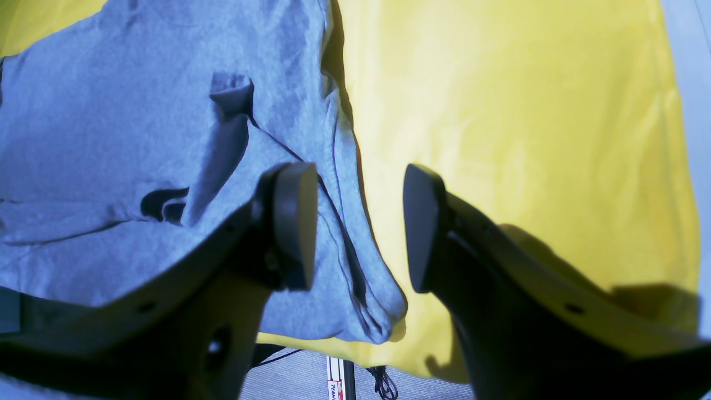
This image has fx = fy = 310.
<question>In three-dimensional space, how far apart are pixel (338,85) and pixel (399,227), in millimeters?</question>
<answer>132</answer>
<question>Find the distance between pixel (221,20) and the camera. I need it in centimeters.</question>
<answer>30.4</answer>
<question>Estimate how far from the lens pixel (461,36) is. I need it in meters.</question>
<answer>0.238</answer>
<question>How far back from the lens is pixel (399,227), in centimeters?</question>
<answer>23.3</answer>
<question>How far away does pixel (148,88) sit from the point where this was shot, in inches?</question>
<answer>13.0</answer>
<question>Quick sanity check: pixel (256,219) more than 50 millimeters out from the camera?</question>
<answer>yes</answer>
